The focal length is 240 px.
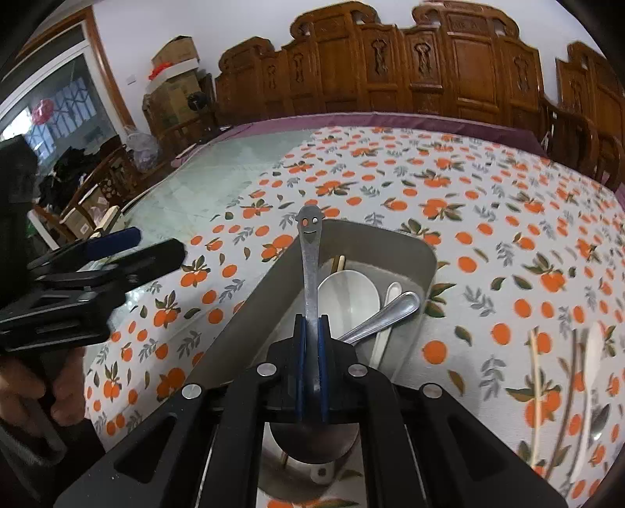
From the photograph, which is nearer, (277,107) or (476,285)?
(476,285)

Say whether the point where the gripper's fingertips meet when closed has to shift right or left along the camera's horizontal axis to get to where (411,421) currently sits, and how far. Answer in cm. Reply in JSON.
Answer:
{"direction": "right", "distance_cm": 3.3}

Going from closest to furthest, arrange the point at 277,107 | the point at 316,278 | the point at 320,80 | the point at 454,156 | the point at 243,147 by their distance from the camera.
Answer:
the point at 316,278
the point at 454,156
the point at 243,147
the point at 320,80
the point at 277,107

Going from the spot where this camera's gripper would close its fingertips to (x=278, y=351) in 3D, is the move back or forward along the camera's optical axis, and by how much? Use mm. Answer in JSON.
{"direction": "back", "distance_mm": 37}

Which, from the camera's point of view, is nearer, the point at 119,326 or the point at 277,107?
the point at 119,326

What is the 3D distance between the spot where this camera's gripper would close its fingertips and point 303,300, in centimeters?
10.3

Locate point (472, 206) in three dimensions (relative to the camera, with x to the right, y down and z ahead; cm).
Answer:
(21.6, -7.7, 26.3)

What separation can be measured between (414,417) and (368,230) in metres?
0.165

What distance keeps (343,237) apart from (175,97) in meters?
1.943

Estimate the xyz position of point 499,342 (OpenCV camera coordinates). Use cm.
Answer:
(16.1, 6.8, 15.1)

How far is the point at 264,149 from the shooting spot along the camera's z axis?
0.582 metres

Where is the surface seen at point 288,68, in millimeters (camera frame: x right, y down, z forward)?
(-137, -1171, 1086)

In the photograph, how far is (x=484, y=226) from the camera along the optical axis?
236 mm

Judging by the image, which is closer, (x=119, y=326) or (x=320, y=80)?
(x=119, y=326)

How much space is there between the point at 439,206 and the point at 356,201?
0.373ft

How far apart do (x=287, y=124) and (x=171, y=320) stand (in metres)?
1.186

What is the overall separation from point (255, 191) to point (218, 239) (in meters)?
0.126

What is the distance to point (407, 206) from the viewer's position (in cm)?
29.0

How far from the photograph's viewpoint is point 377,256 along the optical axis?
0.727 ft

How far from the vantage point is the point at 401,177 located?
0.339 metres

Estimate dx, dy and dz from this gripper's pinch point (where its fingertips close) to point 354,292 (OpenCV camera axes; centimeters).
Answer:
(3.5, -1.3, 6.5)

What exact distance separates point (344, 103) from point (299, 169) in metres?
0.942

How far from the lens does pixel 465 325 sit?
173mm

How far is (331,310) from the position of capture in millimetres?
193

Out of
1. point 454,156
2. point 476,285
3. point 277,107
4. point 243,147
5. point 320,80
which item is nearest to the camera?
point 476,285

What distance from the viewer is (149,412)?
0.582 ft

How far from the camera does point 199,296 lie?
0.899 ft
